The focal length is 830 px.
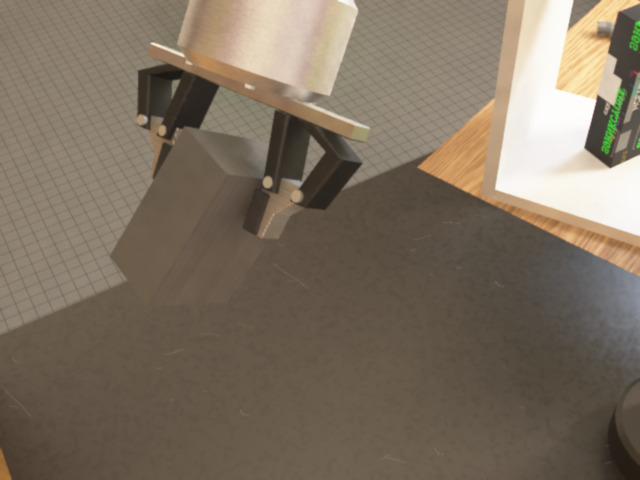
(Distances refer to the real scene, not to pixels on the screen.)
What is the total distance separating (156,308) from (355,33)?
1.70m

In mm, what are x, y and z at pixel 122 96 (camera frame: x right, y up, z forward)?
(-512, 372, 2149)

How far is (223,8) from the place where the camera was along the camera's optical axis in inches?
11.75

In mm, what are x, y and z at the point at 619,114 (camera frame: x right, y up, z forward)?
(289, 121, 800)

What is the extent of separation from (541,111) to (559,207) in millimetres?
152

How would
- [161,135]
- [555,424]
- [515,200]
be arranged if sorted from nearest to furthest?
[161,135]
[555,424]
[515,200]

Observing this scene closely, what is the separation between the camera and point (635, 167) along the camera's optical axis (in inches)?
33.19

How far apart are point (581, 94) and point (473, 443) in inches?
18.94

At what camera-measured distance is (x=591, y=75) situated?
0.98 metres

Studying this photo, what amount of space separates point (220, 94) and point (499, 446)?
163.5cm

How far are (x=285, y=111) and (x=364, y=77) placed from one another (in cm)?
189.6

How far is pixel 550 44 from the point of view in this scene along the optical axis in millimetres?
831

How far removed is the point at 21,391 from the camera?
2.292ft

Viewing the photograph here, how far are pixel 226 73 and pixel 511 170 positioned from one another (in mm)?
589

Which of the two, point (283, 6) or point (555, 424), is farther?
point (555, 424)

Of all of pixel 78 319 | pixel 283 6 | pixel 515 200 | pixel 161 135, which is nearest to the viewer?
pixel 283 6

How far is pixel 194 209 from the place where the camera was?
1.035ft

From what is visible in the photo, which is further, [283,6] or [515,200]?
[515,200]

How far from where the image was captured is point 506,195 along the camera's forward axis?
82.6 cm

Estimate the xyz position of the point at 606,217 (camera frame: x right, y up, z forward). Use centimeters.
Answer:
(27.5, 2.2, 79.5)

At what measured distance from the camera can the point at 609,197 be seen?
32.06 inches

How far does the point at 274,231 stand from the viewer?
12.68 inches
